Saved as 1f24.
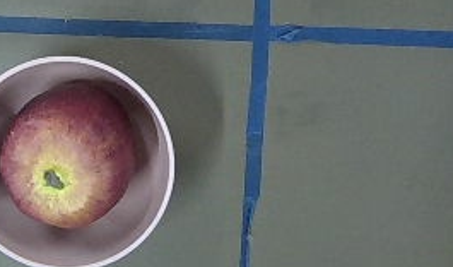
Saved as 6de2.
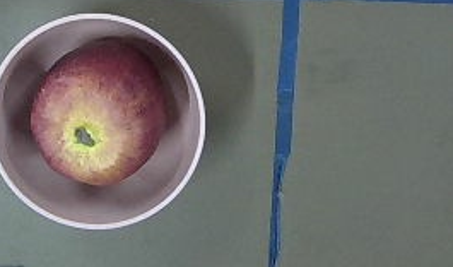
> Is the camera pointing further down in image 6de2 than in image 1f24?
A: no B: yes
B
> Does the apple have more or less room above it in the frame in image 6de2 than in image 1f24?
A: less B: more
A
